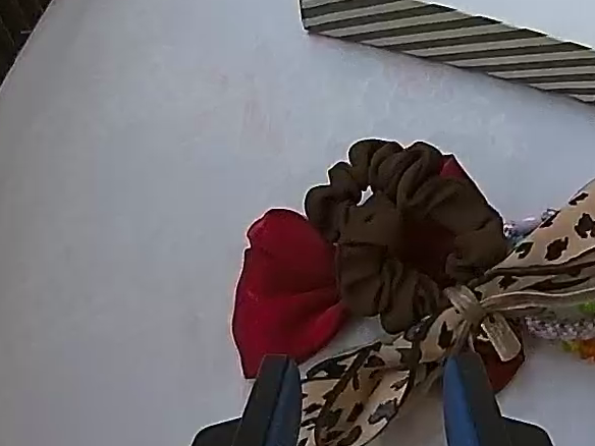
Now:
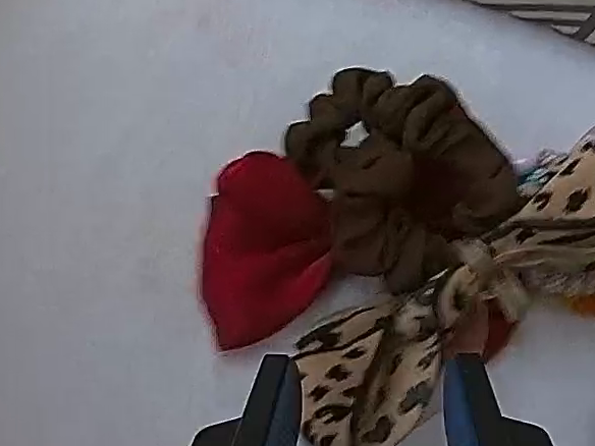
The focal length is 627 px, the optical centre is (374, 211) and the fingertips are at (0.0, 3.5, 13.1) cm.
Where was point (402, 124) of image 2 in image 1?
[397, 185]
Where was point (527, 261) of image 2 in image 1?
[515, 305]
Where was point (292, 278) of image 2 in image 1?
[311, 320]
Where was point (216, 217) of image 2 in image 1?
[248, 266]
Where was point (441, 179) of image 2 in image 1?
[435, 233]
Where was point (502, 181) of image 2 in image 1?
[488, 233]
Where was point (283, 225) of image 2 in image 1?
[304, 275]
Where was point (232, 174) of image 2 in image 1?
[260, 229]
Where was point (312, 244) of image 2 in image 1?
[328, 292]
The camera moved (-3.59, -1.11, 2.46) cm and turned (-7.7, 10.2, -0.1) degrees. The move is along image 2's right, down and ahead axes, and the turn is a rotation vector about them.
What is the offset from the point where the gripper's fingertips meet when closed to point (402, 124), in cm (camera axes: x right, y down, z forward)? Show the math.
Match in image 1: (397, 185)
Lens distortion: small
Corrected for the turn = (397, 185) rotated by (7.7, -10.2, 0.1) degrees = (284, 99)
Shift in x = 284 - 402 = -118 px
Pixels from centre = 284 - 374 = -90 px
Depth = (focal length · move right - pixels from centre · move ahead) / shift = (627 · (-3.59) - (-90) · 2.46) / (-118) = (-2250.93 - (-221.4)) / (-118) = -2029.53 / (-118) = 17.2 cm
Right of the camera = (x - centre x) · depth / focal length = (402 - 374) · 17.2 / 627 = 0.8 cm
Down from the camera = (y - centre y) · depth / focal length = (124 - 211) · 17.2 / 627 = -2.4 cm
From the fingertips = (right, down, depth) - fingertips = (0.8, -2.4, 17.2) - (0.0, 3.5, 13.1) = (0.8, -5.9, 4.1) cm
Between the fingers? no
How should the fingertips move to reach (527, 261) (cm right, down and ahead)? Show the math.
Match in image 1: (515, 305)
Lens distortion: small
Corrected for the turn = (515, 305) rotated by (7.7, -10.2, 0.1) degrees = (400, 219)
Shift in x = 400 - 527 = -127 px
Pixels from centre = 400 - 374 = 26 px
Depth = (focal length · move right - pixels from centre · move ahead) / shift = (627 · (-3.59) - 26 · 2.46) / (-127) = (-2250.93 - 63.96) / (-127) = -2314.89 / (-127) = 18.2 cm
Right of the camera = (x - centre x) · depth / focal length = (527 - 374) · 18.2 / 627 = 4.4 cm
Down from the camera = (y - centre y) · depth / focal length = (261 - 211) · 18.2 / 627 = 1.5 cm
From the fingertips = (right, down, depth) - fingertips = (4.4, 1.5, 18.2) - (0.0, 3.5, 13.1) = (4.4, -2.0, 5.1) cm
Between the fingers? no
